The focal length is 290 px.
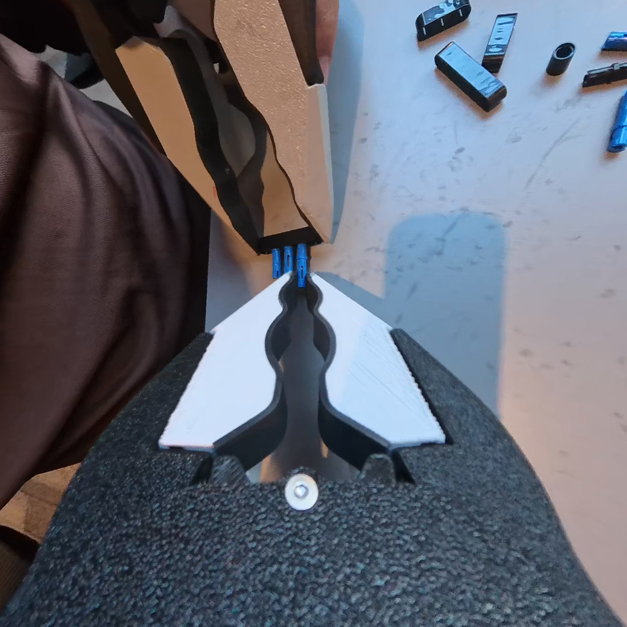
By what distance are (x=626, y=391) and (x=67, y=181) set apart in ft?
1.024

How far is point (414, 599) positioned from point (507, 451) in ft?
0.122

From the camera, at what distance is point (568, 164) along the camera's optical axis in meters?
0.119

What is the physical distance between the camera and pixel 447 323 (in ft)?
0.427

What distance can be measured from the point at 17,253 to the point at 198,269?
115mm

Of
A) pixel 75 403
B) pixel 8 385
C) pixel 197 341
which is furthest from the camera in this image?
pixel 75 403

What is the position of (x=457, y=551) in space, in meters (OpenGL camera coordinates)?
(0.022, -0.036, -0.047)

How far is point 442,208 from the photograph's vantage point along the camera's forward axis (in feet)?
0.444

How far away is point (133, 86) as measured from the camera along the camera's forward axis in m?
0.120

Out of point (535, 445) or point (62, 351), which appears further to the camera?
point (62, 351)

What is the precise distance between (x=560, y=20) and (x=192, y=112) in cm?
16.1

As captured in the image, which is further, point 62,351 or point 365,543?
point 62,351

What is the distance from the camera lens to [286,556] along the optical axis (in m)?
0.045

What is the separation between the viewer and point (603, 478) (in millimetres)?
107

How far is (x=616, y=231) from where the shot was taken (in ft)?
0.366

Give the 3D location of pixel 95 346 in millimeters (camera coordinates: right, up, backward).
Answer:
(-151, -22, -197)

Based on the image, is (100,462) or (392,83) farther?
(392,83)

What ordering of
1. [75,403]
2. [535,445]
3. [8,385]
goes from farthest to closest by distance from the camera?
[75,403] → [8,385] → [535,445]

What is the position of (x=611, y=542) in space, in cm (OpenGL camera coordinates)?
(10.1, -7.7, -10.5)

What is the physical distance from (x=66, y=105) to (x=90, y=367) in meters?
0.190

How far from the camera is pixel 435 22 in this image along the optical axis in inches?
5.41

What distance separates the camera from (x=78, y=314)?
191 millimetres

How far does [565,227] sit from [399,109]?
0.094m
